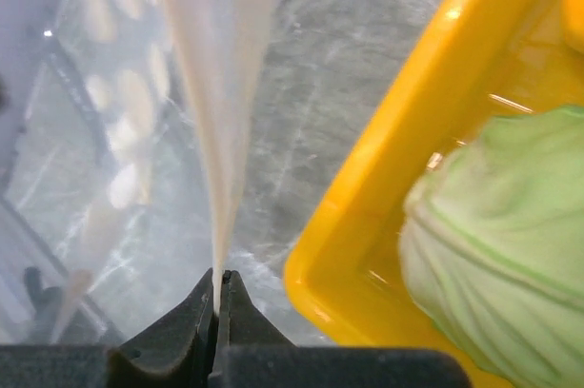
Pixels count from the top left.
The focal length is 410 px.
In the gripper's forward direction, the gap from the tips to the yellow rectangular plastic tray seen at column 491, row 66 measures 4 in.
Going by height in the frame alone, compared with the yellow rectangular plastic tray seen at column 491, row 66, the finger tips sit lower.
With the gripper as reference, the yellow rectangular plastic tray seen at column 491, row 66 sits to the right.
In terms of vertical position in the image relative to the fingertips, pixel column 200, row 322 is further down.
